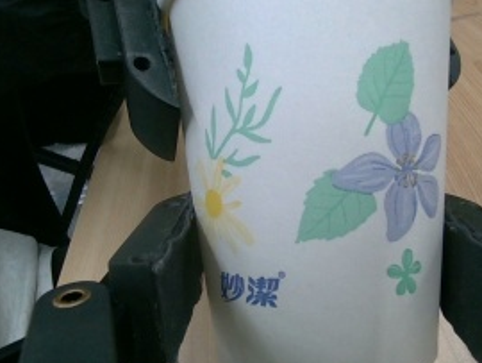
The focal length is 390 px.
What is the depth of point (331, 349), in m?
0.073
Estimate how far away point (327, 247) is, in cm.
6.9
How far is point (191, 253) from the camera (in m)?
0.083
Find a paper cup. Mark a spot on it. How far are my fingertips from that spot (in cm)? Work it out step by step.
Where the fingertips would meet: pixel (312, 222), depth ≈ 11.2 cm
Paper cup: pixel (311, 63), depth ≈ 6.2 cm
Ahead = object depth - fingertip depth = 6.2 - 11.2 = -5.0 cm
Right of the fingertips ≈ -0.4 cm
Down from the fingertips ≈ -2.8 cm
Distance = √(ahead² + right² + down²) = √((-5.0)² + (-0.4)² + (-2.8)²) = 5.7 cm
